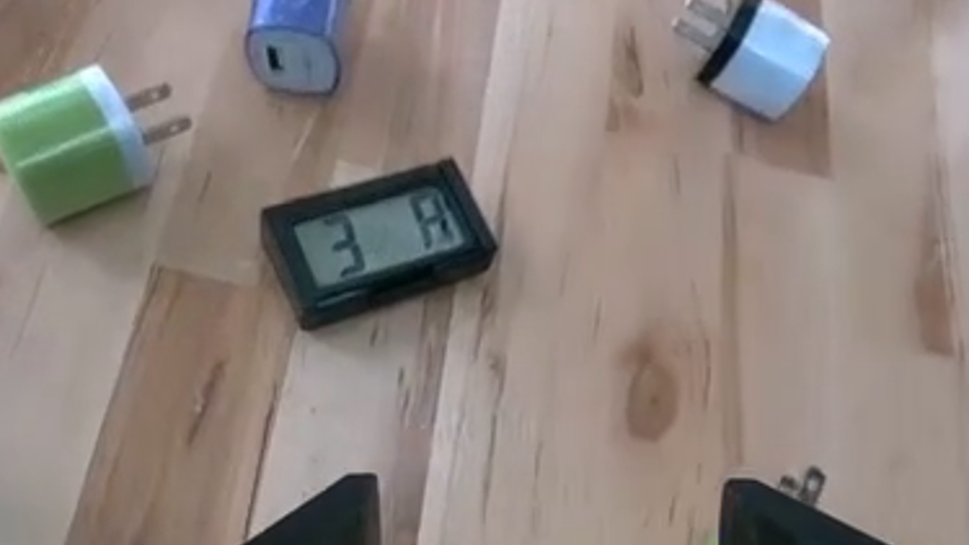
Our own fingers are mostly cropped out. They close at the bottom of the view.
[request] Looking at the image, is the green charger near 68,143 situated on the gripper's left or right?
[reply] left
[request] How far should the hand move laterally to line up with the white plug near 758,55 (cm)?
[reply] right: 8.7 centimetres
[request] Is the white plug near 758,55 still farther away than 8.8 centimetres along the line the tool tip is pointing? (yes/no)
[reply] yes
[request] The white plug near 758,55: how far above or below the gripper axis, as the wrist camera sees it (cm)?
[reply] up: 6.5 centimetres
[request] Up-down offset from the TCP line to the green charger near 68,143, per the wrist camera (cm)?
[reply] up: 4.1 centimetres
